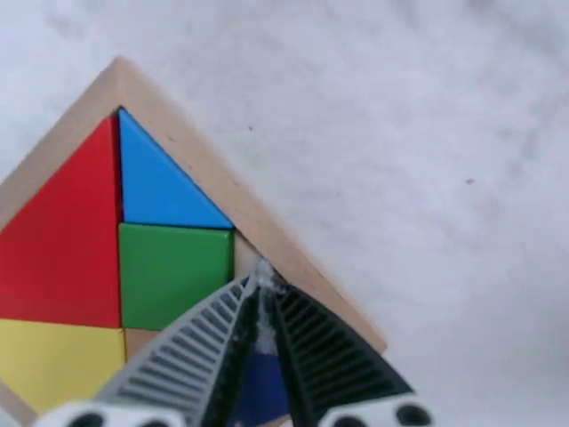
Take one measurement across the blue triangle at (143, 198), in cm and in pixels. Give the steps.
True size ≈ 2.4 cm
Endpoints: (122, 218), (177, 166)
Size in the image = √((177 − 122)² + (218 − 166)²) = 76 px
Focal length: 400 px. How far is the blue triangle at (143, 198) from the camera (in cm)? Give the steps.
Distance from the camera = focal length × true size / size in the image = 400 × 2.4 / 76 = 12.6 cm
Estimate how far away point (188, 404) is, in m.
0.081
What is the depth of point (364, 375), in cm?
8.7
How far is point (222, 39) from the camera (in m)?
0.118
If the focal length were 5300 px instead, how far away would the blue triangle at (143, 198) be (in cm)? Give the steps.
Distance from the camera = focal length × true size / size in the image = 5300 × 2.4 / 76 = 167.4 cm
